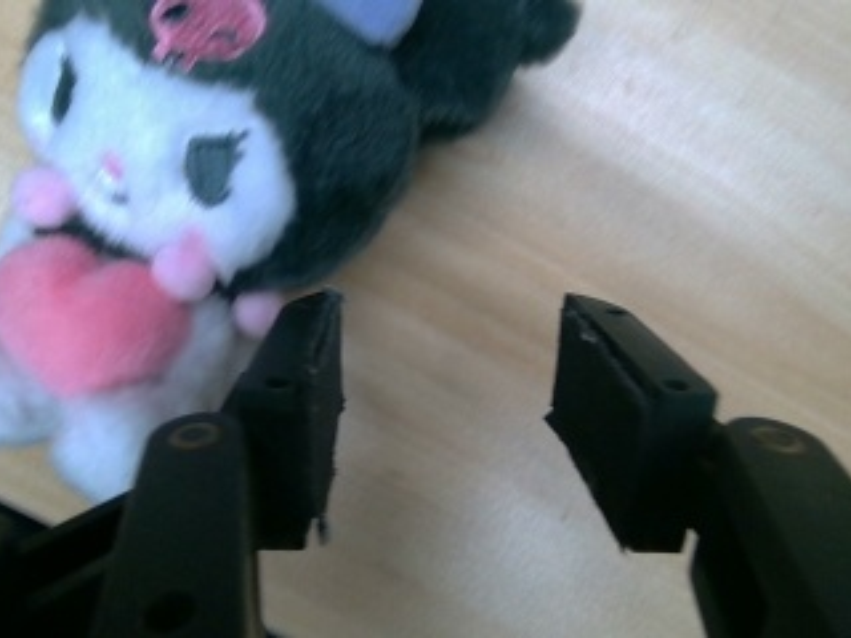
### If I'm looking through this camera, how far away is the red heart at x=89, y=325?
0.090 m.

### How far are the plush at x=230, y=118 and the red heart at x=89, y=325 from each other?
0.039 m.

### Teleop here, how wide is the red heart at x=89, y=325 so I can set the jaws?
0.028 m.

